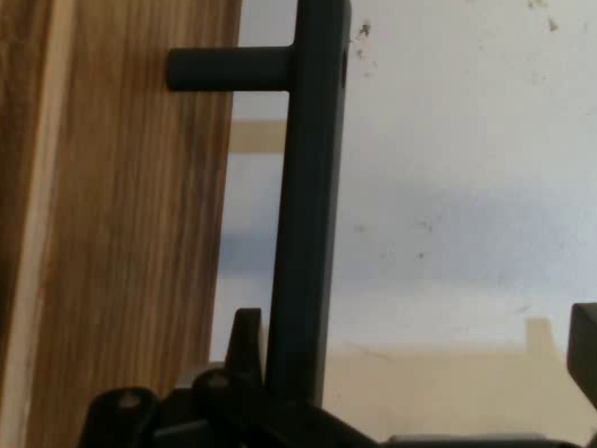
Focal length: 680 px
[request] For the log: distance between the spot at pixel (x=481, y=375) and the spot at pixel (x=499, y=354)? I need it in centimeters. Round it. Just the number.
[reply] 1
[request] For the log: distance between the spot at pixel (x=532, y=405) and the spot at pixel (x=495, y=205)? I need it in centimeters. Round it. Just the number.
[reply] 7
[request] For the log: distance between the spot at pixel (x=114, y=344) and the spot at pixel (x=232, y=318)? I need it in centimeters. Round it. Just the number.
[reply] 8
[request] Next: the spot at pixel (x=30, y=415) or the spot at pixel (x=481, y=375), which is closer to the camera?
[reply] spot at pixel (x=30, y=415)
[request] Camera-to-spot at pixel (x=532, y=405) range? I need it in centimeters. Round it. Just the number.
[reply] 24
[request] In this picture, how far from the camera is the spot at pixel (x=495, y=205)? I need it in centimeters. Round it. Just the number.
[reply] 25
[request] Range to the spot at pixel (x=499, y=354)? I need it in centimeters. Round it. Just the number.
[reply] 24
